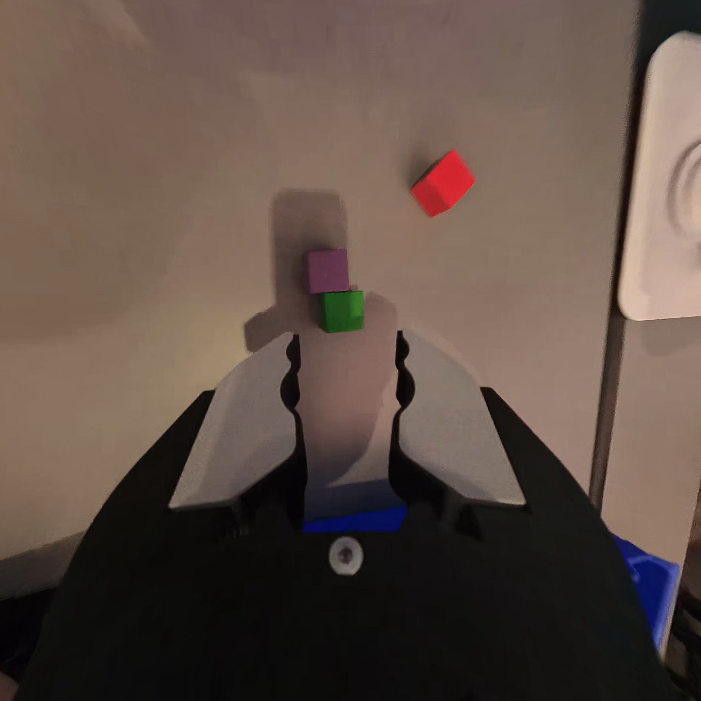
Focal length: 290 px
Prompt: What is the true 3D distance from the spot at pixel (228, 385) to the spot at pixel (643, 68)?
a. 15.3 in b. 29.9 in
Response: a

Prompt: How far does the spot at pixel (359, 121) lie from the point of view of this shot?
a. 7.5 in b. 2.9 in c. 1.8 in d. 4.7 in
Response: a

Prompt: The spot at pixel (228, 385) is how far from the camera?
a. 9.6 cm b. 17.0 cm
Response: a

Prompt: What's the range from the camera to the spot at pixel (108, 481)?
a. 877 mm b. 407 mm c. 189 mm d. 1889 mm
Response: c

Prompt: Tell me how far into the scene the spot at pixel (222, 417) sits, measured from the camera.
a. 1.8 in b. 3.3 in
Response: b

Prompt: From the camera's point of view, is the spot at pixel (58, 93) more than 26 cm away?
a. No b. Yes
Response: a

